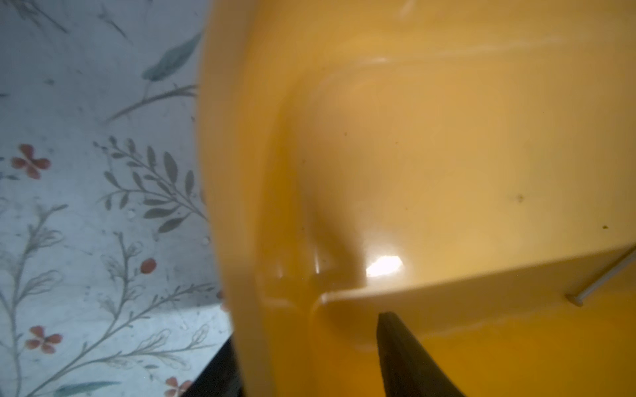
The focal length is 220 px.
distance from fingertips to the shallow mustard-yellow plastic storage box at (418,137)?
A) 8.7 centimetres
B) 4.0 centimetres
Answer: A
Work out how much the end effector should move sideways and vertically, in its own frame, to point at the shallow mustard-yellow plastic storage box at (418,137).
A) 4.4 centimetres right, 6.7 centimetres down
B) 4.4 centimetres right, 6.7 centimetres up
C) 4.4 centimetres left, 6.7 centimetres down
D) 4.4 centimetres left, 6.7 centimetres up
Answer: B
